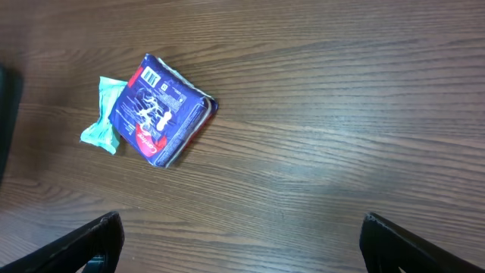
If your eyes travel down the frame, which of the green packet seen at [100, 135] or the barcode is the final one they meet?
the green packet
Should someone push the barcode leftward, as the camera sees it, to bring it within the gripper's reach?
no
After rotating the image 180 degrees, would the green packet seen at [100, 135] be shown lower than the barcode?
no
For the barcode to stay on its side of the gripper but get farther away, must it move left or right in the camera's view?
left
